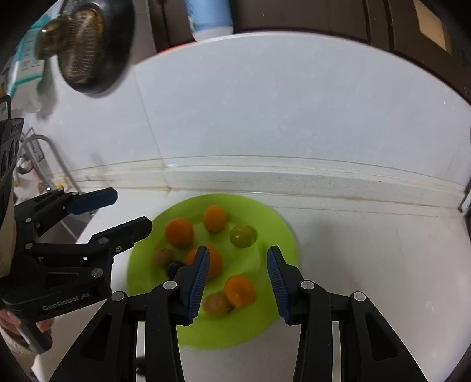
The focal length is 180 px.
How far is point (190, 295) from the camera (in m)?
0.07
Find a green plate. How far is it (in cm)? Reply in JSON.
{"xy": [243, 324], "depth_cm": 14.7}
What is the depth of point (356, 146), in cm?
21.6
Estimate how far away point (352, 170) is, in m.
0.24
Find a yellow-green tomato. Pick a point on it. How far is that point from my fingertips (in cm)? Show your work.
Where the fingertips would meet: at (239, 251), depth ≈ 12.9 cm
Yellow-green tomato: at (243, 236), depth ≈ 21.4 cm
Forward = object depth - fingertip depth = 21.4 - 12.9 = 8.5 cm
Right of the fingertips ≈ 0.4 cm
Down from the fingertips ≈ 0.5 cm
Distance = sqrt(forward^2 + right^2 + down^2) = sqrt(8.5^2 + 0.4^2 + 0.5^2) = 8.5 cm
